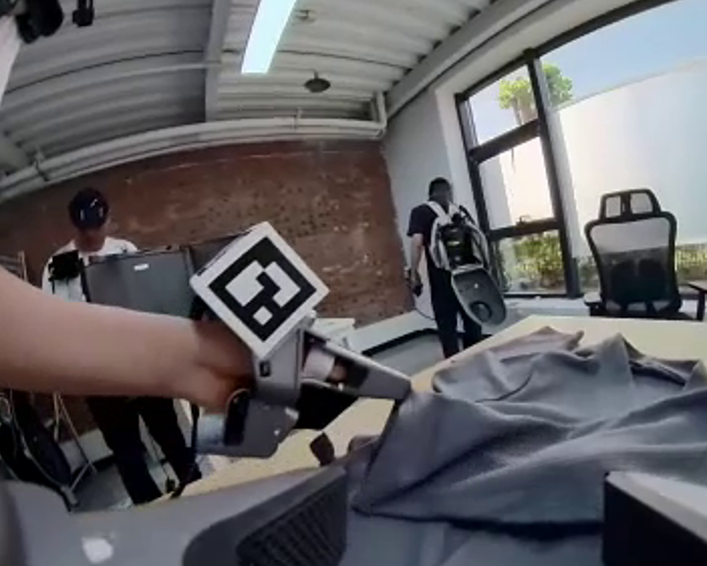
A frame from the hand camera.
Operator: Depth of point (x=567, y=240) minus depth of point (x=472, y=436)? Round it.
Robot: 6 feet
Operator: Quick one: depth of point (x=389, y=139)? Round it.
Robot: 12 feet
Operator: Can you measure point (x=472, y=436) to point (x=478, y=220)? Round it.
Robot: 10 feet
Operator: Point (x=567, y=240) is how far from point (x=299, y=381)? Round it.
Robot: 8 feet
Operator: Ranking point (x=299, y=381) and point (x=242, y=180) by distance from the camera, which comes out farther?
Robot: Point (x=242, y=180)
Operator: Camera distance of point (x=613, y=190)? Round it.
Robot: 5 feet
Operator: Straight-line distance, point (x=613, y=190) to point (x=389, y=139)? Round it.
Robot: 9 feet
Operator: Need depth of point (x=478, y=220) from the camera. Round it.
Robot: 9 feet
